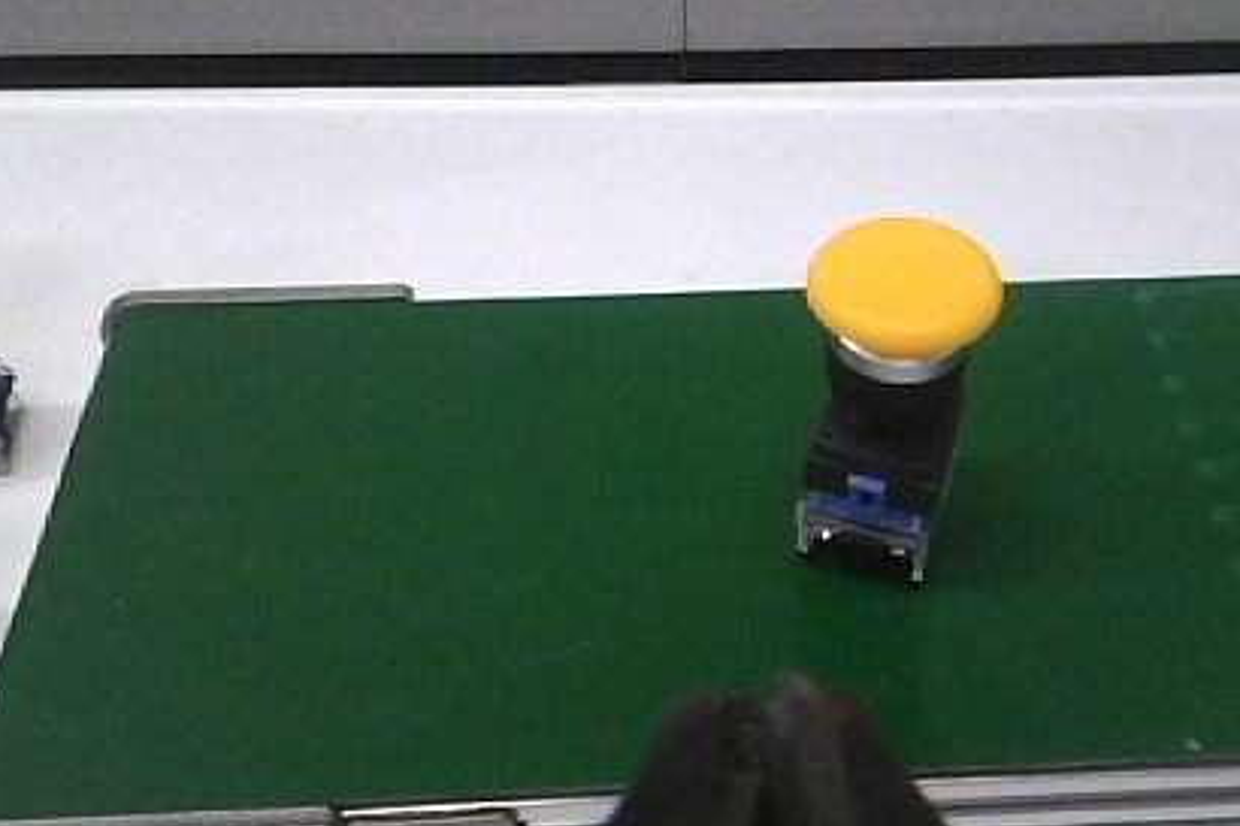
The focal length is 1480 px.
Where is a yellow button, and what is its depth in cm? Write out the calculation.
Position in the image: (902, 285)
Edges: (809, 288), (1002, 288)
Span in the image = 1002 − 809 = 193 px
Real span ≈ 3.7 cm
Depth = focal length × real span / span in the image = 1480 × 3.7 / 193 = 28.4 cm
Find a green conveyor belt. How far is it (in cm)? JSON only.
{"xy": [373, 552], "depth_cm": 33.6}
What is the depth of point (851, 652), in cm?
31.9
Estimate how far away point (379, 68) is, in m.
0.577
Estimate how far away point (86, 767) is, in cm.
29.6
